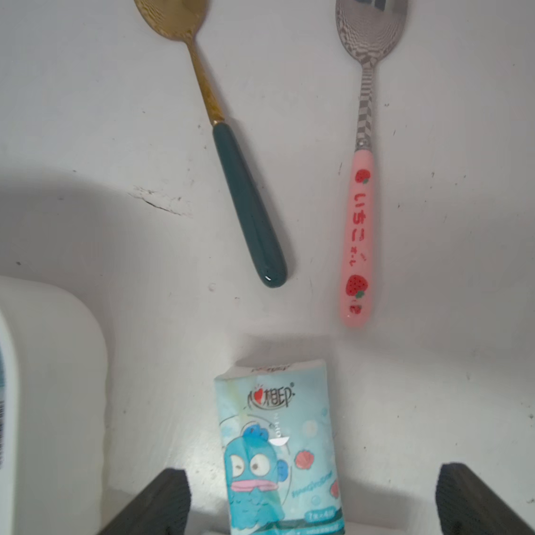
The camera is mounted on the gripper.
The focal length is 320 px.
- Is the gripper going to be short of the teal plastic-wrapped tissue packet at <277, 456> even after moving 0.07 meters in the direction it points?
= nope
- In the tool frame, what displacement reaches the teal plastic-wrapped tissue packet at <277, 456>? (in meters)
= 0.007 to the left, then 0.040 down, then 0.037 forward
